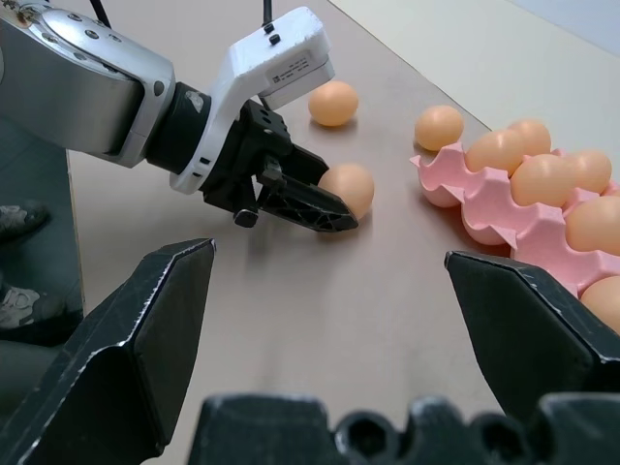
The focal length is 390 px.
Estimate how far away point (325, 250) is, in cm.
26.4
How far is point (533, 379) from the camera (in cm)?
6.9
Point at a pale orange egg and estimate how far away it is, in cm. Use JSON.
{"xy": [440, 125], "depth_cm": 32.9}
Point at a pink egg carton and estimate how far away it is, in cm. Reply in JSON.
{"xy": [533, 230], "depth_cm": 25.0}
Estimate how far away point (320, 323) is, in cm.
22.5
